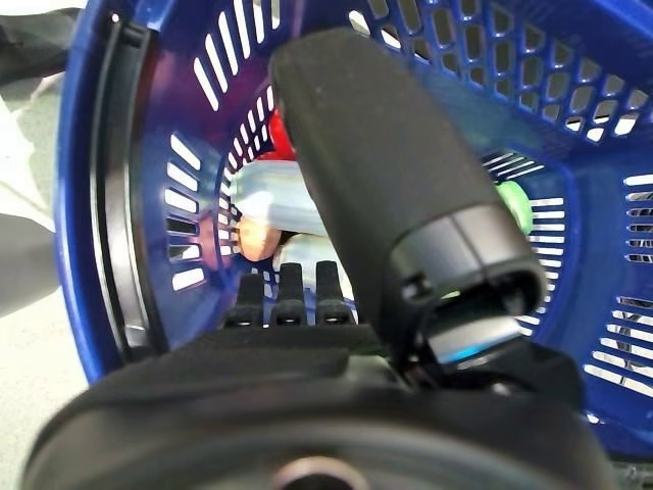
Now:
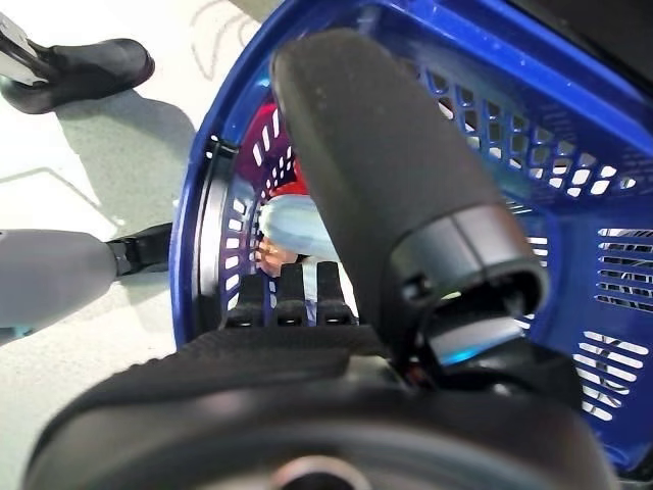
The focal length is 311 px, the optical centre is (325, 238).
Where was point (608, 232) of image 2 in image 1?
[637, 180]
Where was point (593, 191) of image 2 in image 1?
[617, 131]
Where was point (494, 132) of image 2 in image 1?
[502, 56]
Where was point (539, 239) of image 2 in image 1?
[553, 200]
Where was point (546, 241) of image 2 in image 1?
[562, 201]
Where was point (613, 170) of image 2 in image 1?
[645, 97]
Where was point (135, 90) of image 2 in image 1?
hidden
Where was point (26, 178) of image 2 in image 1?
out of view
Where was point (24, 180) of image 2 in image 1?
out of view
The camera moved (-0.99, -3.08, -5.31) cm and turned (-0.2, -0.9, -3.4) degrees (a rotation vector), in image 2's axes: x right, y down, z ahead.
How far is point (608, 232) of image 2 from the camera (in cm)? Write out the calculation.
In image 1: (637, 180)
Lens distortion: small
With the camera's turn undone = (637, 180) rotated by (0.2, 0.9, 3.4) degrees = (650, 197)
Parallax in x = 650 − 608 = 42 px
Pixels from centre = 650 − 325 = 325 px
Depth = (focal length × move right − pixels from centre × move ahead) ÷ parallax = (311 × (-0.99) − 325 × (-5.31)) ÷ 42 = (-307.89 − (-1725.75)) ÷ 42 = 1417.86 ÷ 42 = 33.8 cm
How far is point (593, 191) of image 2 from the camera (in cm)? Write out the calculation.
In image 1: (617, 131)
Lens distortion: small
With the camera's turn undone = (617, 131) rotated by (0.2, 0.9, 3.4) degrees = (633, 146)
Parallax in y = 146 − 191 = -45 px
Pixels from centre = 146 − 238 = -92 px
Depth = (focal length × move down − pixels from centre × move ahead) ÷ parallax = (311 × (-3.08) − (-92) × (-5.31)) ÷ (-45) = (-957.88 − 488.52) ÷ (-45) = -1446.4 ÷ (-45) = 32.1 cm
